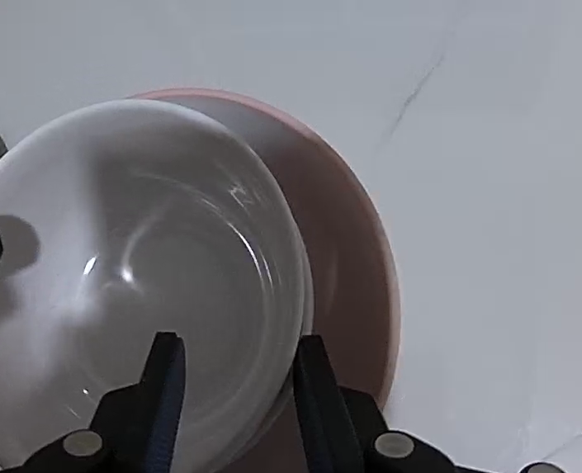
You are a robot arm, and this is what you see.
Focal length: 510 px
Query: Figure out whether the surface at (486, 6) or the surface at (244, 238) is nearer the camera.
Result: the surface at (244, 238)
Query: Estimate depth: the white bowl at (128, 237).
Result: approximately 163mm
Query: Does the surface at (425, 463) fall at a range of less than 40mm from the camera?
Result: no
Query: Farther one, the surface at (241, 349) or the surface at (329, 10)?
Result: the surface at (329, 10)
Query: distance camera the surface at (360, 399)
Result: approximately 98mm
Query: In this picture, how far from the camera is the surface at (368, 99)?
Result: approximately 239mm
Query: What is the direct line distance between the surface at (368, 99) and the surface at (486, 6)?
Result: approximately 91mm
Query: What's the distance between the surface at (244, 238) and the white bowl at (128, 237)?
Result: approximately 44mm
